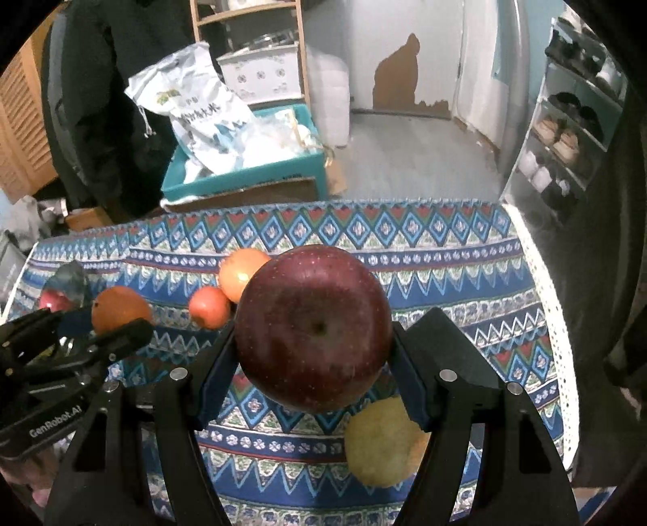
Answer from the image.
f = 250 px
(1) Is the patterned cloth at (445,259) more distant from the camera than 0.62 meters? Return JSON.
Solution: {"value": false}
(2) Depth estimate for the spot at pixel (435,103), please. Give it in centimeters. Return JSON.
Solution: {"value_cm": 127.6}
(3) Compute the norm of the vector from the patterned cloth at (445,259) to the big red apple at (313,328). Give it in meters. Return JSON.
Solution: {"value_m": 0.260}
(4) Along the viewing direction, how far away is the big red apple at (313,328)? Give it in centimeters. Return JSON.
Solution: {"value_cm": 8.8}
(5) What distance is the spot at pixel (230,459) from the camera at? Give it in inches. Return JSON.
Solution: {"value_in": 6.8}
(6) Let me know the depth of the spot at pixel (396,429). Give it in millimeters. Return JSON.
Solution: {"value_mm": 144}
